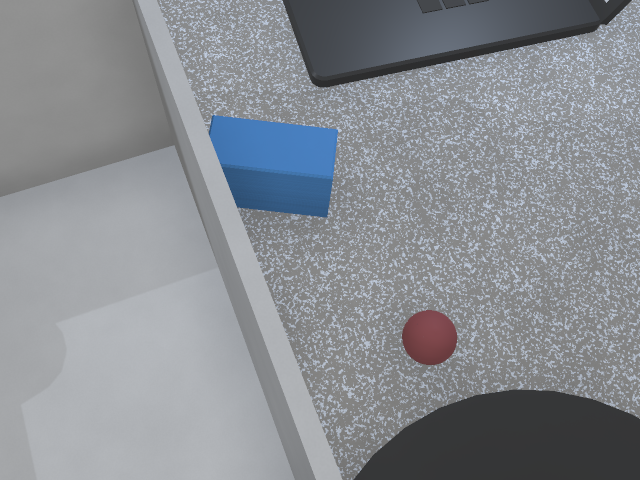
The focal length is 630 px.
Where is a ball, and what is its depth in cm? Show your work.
Pixel: (429, 337)
Edge pixels: (402, 337), (456, 337)
Apparent size = 456 - 402 = 54 px
Real size ≈ 3.0 cm
Depth = focal length * real size / apparent size = 630 * 3.0 / 54 = 35.0 cm
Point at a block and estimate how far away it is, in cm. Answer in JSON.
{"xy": [276, 164], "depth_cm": 36.3}
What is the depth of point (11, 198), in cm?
40.0
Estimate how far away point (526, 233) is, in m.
0.414
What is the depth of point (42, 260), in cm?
38.5
